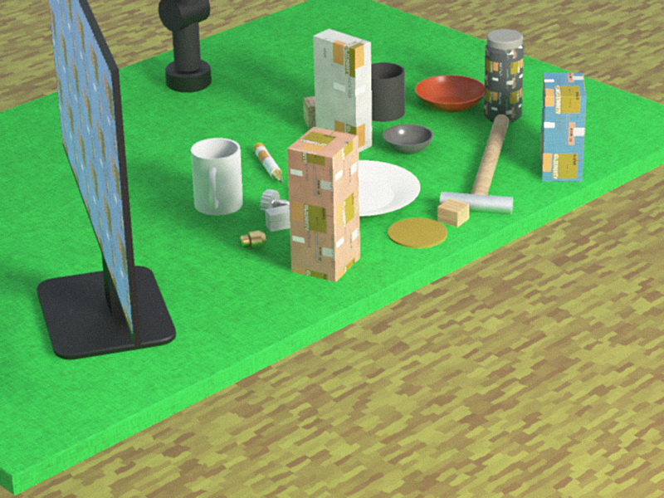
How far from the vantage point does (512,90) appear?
3161 millimetres

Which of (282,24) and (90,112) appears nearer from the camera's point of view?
(90,112)

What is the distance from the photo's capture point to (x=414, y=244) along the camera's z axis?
281.9 cm

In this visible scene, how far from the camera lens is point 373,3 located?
3.69 m

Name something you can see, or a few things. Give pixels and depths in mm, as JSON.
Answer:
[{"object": "bolt", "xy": [271, 200], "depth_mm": 2904}, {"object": "mug", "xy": [217, 176], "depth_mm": 2890}]

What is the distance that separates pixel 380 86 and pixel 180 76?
376 mm

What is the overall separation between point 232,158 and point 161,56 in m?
0.65

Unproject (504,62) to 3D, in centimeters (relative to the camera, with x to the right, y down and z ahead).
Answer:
(28.6, -31.0, 313.4)

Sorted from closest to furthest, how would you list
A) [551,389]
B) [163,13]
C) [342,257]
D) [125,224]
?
[125,224] → [342,257] → [163,13] → [551,389]

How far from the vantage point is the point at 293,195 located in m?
2.70

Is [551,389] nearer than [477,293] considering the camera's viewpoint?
Yes

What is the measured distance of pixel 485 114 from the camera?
320.4 cm

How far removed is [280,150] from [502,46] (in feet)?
1.33

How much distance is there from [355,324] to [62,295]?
1.77 metres

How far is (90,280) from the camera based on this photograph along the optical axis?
2730 mm

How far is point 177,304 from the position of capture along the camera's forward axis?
2.69 m

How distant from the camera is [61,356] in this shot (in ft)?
8.40

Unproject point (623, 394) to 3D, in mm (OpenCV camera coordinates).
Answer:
(638, 319, 4124)
